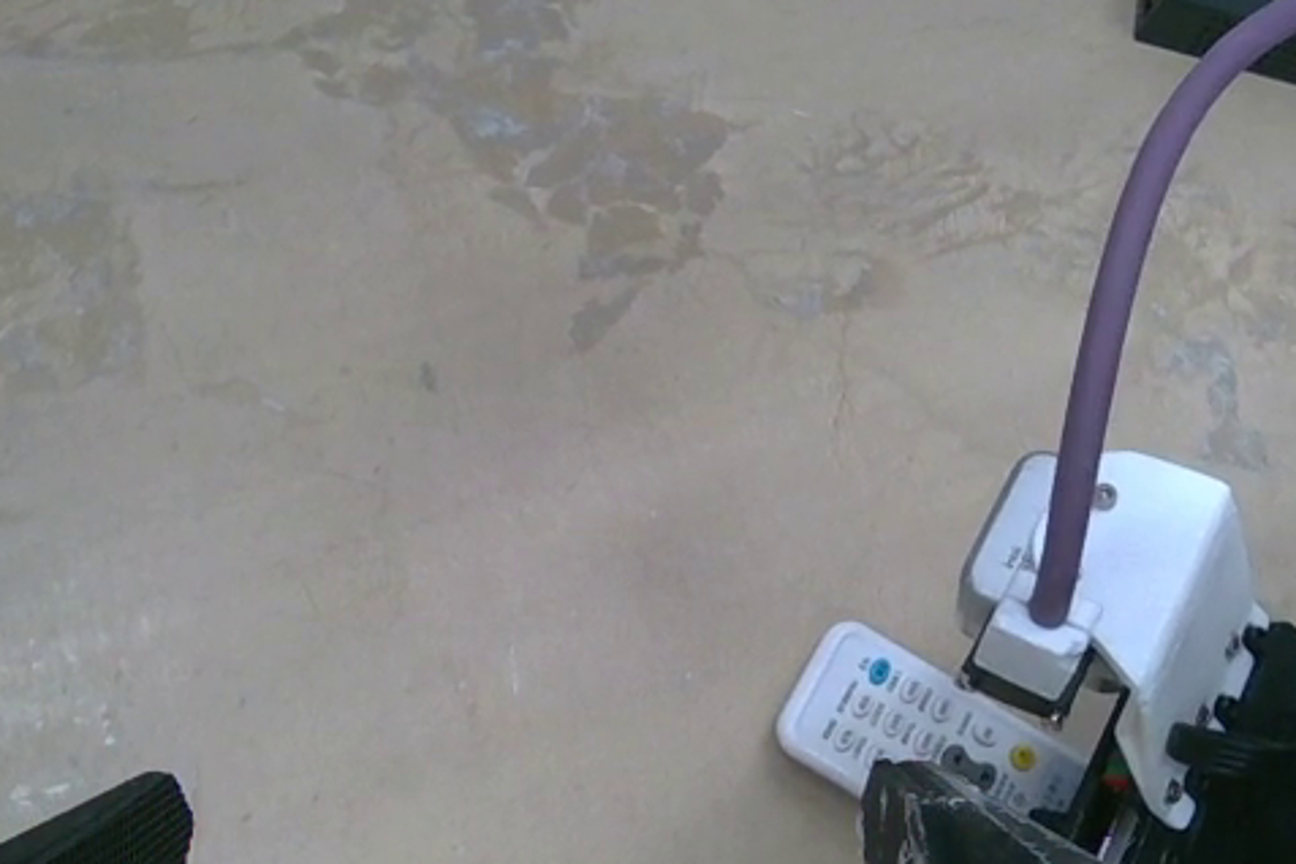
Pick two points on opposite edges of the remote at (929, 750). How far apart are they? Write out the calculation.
Physical size ≈ 8.0 cm
Edge pixels: (803, 677), (1028, 808)
Apparent size = √((1028 - 803)² + (808 - 677)²) = 260 px
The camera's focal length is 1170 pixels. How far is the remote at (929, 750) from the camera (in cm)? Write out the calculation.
Depth = focal length × physical size / apparent size = 1170 × 8.0 / 260 = 36.0 cm
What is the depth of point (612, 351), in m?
0.419
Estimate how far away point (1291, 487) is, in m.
0.437
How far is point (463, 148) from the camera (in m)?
0.435
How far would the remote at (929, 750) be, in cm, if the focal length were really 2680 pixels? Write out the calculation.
Depth = focal length × physical size / apparent size = 2680 × 8.0 / 260 = 82.5 cm
